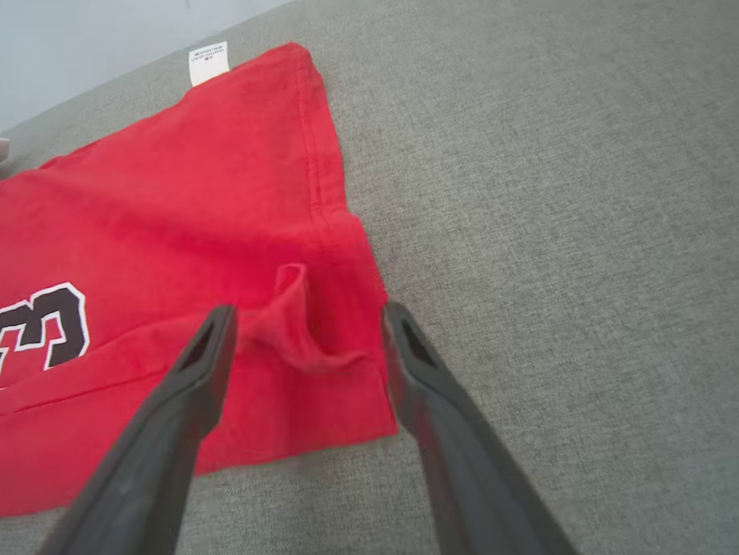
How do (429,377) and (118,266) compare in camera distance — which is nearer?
(429,377)

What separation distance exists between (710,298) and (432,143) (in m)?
0.117

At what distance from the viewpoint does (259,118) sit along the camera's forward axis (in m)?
0.203

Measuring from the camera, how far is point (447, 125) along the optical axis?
0.193m

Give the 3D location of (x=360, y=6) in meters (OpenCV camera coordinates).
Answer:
(-0.006, -0.198, 0.285)

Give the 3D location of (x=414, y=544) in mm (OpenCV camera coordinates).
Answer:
(13, 76, 114)

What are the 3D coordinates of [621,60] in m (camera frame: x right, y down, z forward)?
(0.117, -0.102, 0.194)

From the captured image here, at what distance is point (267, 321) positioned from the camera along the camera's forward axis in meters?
0.135

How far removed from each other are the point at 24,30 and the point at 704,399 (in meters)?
0.695

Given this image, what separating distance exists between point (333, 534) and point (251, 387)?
5.3cm

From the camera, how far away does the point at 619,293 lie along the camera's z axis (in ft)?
0.455

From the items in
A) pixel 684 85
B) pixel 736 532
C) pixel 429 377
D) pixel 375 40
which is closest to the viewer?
pixel 429 377

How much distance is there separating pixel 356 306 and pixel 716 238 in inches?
4.80

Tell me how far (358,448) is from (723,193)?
0.155 meters

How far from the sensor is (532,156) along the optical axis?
0.571 ft

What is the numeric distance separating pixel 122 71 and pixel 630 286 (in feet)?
2.012

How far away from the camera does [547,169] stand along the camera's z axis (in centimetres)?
16.9

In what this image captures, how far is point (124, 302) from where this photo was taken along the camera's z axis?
0.172 m

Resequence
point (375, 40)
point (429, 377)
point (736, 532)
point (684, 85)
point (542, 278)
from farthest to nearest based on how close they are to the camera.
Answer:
point (375, 40), point (684, 85), point (542, 278), point (736, 532), point (429, 377)

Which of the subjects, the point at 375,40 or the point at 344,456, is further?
the point at 375,40

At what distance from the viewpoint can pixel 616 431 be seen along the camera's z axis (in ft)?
0.391

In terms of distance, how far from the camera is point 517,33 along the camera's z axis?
22.1 centimetres

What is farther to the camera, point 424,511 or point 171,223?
point 171,223
